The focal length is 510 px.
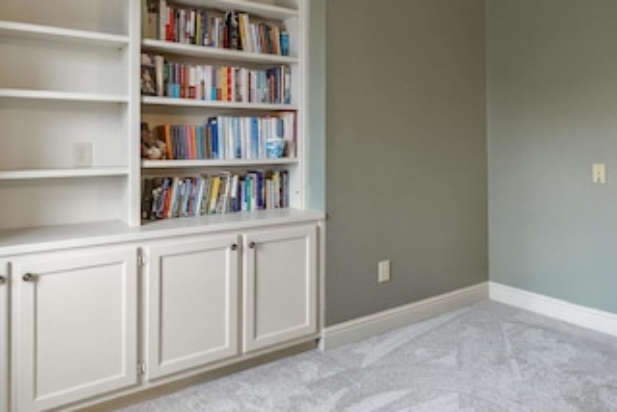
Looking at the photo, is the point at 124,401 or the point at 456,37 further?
the point at 456,37

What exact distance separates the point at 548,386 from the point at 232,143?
1.99 metres

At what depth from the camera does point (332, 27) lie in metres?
2.77

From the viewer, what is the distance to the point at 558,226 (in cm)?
317

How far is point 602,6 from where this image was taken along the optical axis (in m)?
2.78

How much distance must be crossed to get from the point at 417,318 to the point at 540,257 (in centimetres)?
92

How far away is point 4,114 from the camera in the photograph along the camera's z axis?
241cm

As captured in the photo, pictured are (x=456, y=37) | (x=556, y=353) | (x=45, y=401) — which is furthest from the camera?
(x=456, y=37)

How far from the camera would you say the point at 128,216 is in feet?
8.27

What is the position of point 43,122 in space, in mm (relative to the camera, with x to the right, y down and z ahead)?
(-1229, -411, 2486)

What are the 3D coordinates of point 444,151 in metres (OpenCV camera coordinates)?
(0.93, -0.38, 3.34)

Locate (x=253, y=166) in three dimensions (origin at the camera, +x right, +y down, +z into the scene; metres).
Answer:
(-0.31, -0.25, 3.06)

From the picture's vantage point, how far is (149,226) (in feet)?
8.11

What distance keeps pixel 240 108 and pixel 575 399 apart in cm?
220

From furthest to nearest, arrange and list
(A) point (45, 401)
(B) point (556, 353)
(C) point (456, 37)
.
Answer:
(C) point (456, 37) → (B) point (556, 353) → (A) point (45, 401)

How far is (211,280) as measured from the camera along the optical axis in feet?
8.23

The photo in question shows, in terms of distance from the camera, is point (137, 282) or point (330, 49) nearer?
point (137, 282)

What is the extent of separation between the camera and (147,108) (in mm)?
2679

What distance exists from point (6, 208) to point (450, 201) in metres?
2.51

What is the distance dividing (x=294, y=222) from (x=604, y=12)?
7.24 feet

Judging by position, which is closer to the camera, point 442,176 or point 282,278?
point 282,278

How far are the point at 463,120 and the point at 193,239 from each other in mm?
2025

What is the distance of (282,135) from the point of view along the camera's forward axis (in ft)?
9.73
